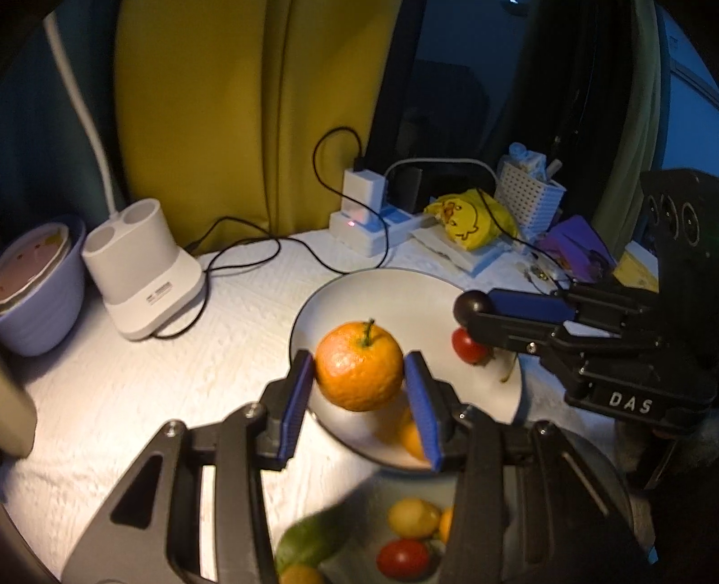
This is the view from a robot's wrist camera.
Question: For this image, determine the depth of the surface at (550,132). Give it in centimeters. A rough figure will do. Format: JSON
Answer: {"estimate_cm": 67}

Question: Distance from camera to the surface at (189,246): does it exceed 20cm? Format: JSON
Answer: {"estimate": true}

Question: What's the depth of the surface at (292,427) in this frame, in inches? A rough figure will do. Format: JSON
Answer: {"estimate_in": 3}

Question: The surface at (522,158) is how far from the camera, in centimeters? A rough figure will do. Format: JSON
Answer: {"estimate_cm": 35}

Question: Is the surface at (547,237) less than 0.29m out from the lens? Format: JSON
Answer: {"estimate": false}

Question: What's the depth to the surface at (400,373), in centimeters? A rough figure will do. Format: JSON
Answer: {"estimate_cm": 12}

